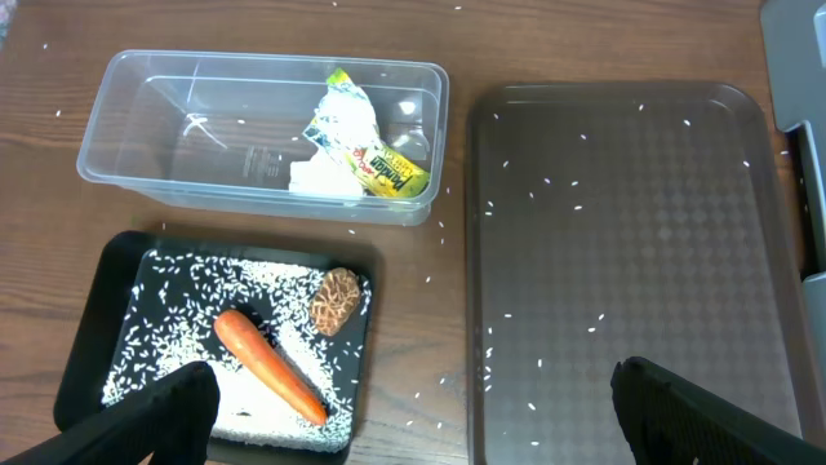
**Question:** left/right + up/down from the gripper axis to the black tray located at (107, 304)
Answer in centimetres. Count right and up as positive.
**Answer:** [-30, -17]

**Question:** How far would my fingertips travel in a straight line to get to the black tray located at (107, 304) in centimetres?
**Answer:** 44

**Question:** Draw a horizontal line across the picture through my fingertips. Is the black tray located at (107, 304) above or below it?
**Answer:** above

